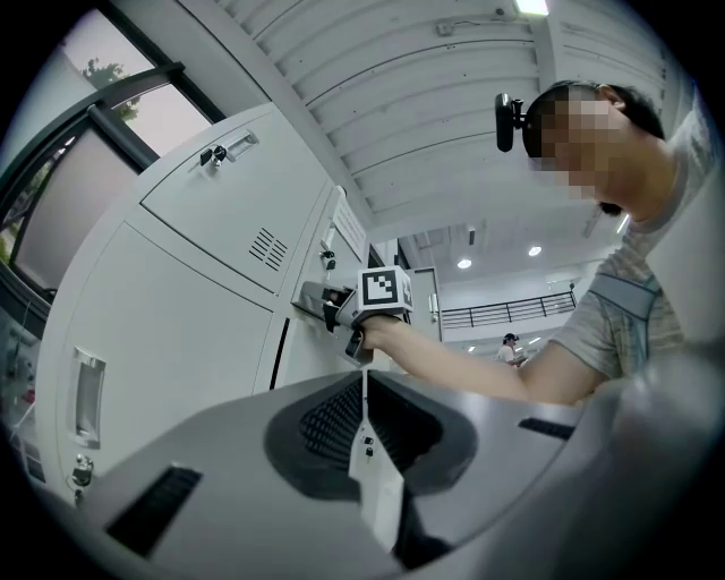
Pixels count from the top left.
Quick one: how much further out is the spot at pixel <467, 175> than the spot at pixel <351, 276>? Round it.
29 in.
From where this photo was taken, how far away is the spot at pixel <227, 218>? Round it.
9 in.
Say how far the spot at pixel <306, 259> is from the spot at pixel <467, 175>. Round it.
69 in.
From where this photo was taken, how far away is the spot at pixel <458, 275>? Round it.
238 in.
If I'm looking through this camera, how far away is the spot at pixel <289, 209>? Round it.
14 in.
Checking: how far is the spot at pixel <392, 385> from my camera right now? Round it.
3 in.
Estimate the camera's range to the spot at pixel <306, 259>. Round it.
15 in.
